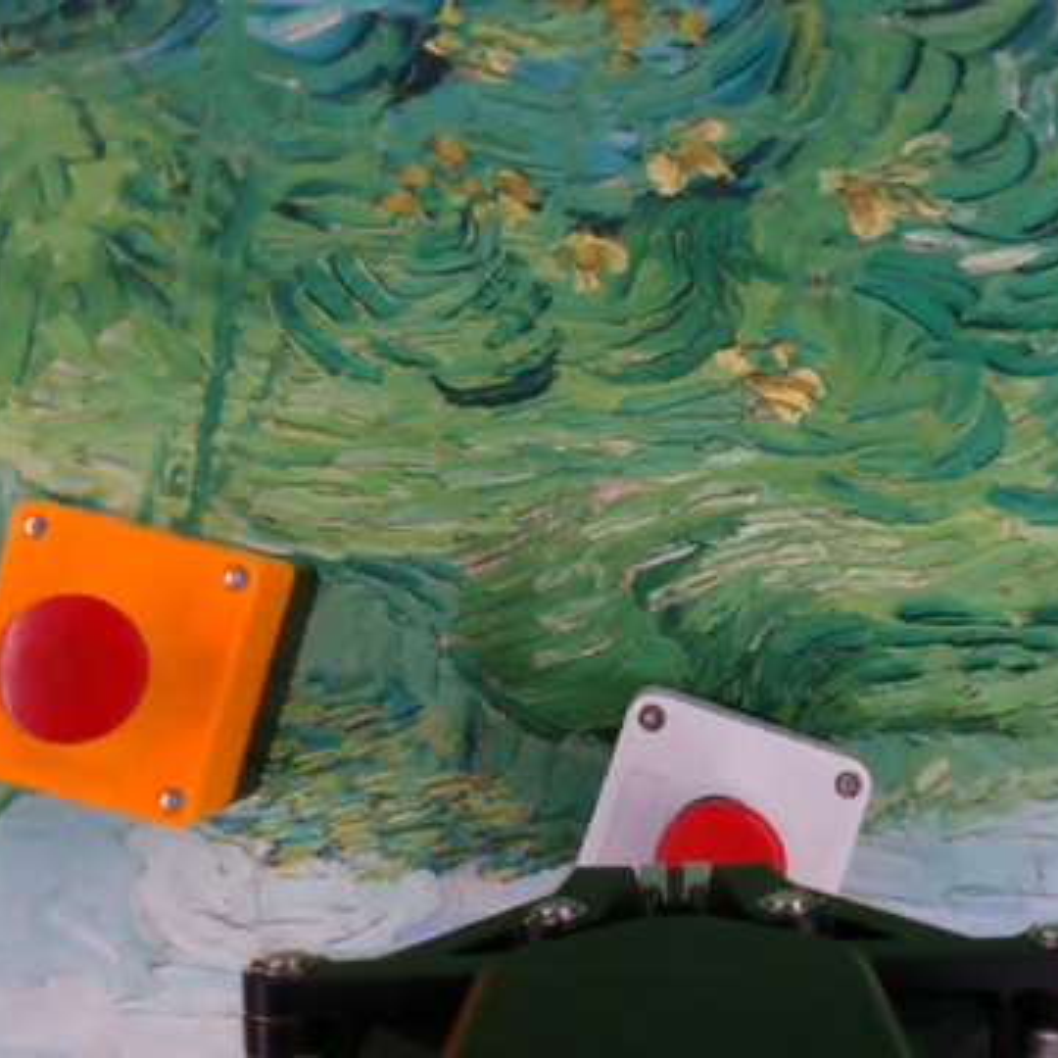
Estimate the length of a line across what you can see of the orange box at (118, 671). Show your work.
Actual size ≈ 7.7 cm
Endpoints: (84, 801), (156, 534)
Size in the image = √((156 - 84)² + (801 - 534)²) = 277 px
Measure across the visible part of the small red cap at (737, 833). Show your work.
Actual size ≈ 2.9 cm
Endpoints: (666, 830), (778, 836)
Size in the image = √((778 - 666)² + (836 - 830)²) = 112 px
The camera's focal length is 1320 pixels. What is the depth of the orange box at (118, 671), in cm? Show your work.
Distance from the camera = focal length × actual size / size in the image = 1320 × 7.7 / 277 = 36.7 cm
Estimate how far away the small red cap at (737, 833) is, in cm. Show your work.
Distance from the camera = focal length × actual size / size in the image = 1320 × 2.9 / 112 = 34.2 cm
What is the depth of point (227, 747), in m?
0.386
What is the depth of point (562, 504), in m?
0.442
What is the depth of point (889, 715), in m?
0.439
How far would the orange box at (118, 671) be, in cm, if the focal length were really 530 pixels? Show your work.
Distance from the camera = focal length × actual size / size in the image = 530 × 7.7 / 277 = 14.7 cm
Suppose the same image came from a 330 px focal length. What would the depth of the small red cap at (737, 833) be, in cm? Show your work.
Distance from the camera = focal length × actual size / size in the image = 330 × 2.9 / 112 = 8.5 cm
